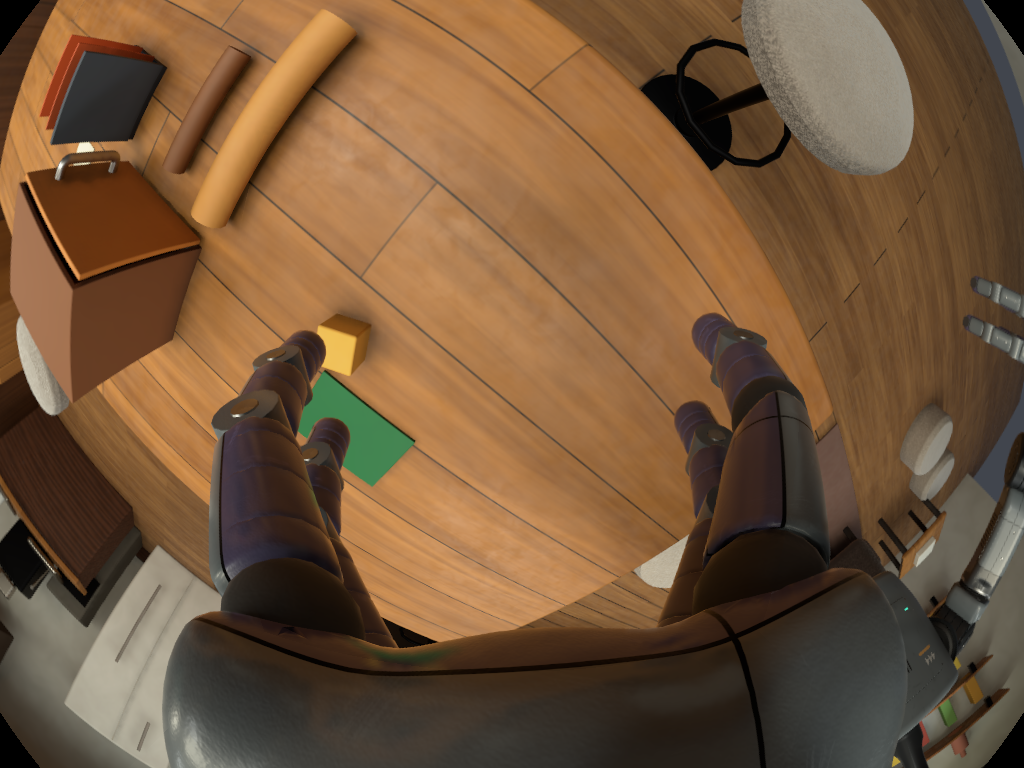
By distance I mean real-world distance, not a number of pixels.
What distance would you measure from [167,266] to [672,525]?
2.827 feet

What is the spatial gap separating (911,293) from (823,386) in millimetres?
1773

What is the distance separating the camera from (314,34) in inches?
8.29

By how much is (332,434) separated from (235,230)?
1.334 feet

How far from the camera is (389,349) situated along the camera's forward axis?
16.75 inches

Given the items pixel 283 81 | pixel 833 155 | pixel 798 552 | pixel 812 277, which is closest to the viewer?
pixel 798 552

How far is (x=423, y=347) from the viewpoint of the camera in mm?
424

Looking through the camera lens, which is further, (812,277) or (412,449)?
(812,277)

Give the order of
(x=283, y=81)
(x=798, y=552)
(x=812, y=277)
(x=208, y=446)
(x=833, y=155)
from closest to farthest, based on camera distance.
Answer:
1. (x=798, y=552)
2. (x=283, y=81)
3. (x=833, y=155)
4. (x=208, y=446)
5. (x=812, y=277)

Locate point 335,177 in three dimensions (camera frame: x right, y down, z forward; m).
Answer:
(-0.198, -0.231, 0.333)

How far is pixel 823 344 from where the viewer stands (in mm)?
1202

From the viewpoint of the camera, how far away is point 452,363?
0.434 meters

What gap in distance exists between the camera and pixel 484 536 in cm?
56.9

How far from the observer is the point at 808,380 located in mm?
441

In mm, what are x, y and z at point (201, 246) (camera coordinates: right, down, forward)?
(-430, -190, 353)

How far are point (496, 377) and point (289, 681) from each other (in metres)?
0.421

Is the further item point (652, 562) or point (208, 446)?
point (652, 562)

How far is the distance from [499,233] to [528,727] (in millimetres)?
395

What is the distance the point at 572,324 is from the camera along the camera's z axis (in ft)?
1.351

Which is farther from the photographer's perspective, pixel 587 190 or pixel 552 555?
pixel 552 555

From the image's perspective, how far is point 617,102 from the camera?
0.979 feet

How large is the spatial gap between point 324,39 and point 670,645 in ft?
1.550

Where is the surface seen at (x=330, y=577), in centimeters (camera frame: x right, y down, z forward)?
(-2.7, 2.8, 4.4)
